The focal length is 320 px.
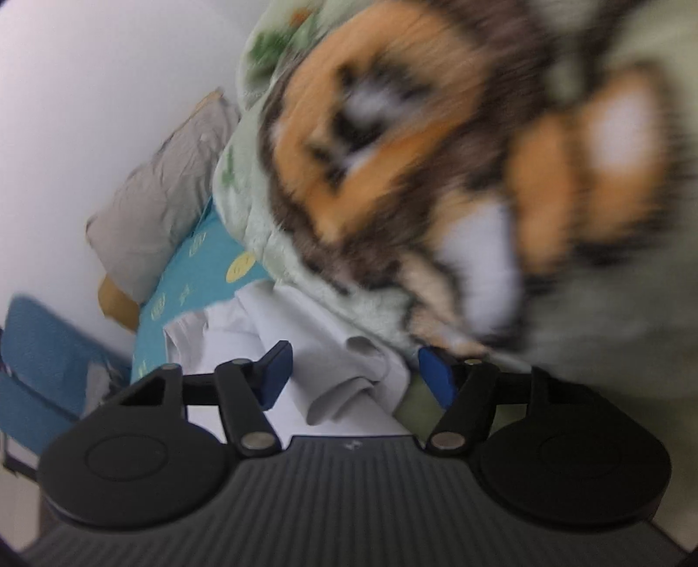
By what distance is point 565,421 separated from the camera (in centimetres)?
5.4

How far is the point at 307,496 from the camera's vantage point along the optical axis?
42mm

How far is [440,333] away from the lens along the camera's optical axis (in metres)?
0.127

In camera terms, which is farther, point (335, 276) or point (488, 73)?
point (335, 276)

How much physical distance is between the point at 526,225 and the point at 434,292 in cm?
4.2

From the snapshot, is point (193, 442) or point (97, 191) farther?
point (97, 191)

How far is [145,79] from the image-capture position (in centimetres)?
83.2

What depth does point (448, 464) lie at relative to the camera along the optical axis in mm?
49

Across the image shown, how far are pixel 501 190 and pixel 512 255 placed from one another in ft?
0.064

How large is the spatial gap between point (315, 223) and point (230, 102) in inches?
44.62

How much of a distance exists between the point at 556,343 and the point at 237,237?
0.927ft

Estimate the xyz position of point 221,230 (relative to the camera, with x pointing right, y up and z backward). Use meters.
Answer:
(-0.296, 0.089, -0.679)

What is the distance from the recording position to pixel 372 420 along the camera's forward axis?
5.10 inches

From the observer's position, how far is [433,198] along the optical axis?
0.096m

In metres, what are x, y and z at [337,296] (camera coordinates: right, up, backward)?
(-0.008, -0.013, -0.157)

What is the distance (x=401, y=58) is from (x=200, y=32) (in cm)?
128.7

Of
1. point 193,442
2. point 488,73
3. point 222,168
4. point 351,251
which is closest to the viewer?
point 193,442

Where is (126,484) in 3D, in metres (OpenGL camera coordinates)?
(-0.039, -0.036, -0.035)

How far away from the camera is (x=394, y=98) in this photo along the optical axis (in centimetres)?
9.2

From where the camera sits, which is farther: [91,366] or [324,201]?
[91,366]

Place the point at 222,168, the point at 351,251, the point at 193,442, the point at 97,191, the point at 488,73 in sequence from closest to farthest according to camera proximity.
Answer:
the point at 193,442
the point at 488,73
the point at 351,251
the point at 222,168
the point at 97,191

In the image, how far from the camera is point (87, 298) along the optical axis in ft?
3.023

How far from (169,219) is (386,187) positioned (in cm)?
92.3
